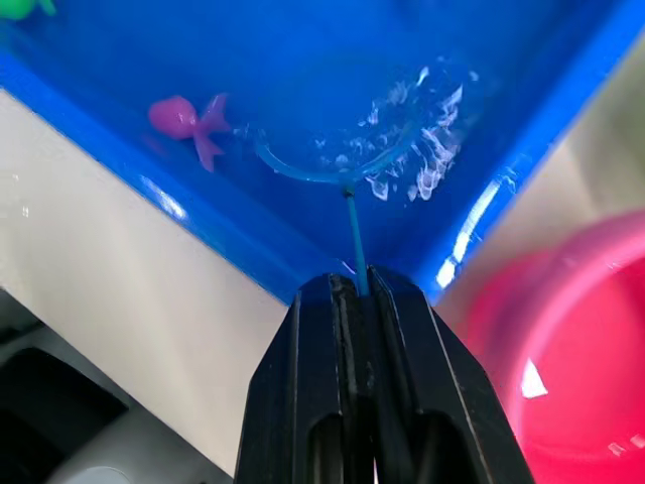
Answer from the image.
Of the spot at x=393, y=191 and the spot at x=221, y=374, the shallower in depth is the spot at x=393, y=191.
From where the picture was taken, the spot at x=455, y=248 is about 11.4 cm away.
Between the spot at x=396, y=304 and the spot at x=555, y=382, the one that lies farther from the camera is the spot at x=555, y=382.
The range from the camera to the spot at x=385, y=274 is 8.5 cm.
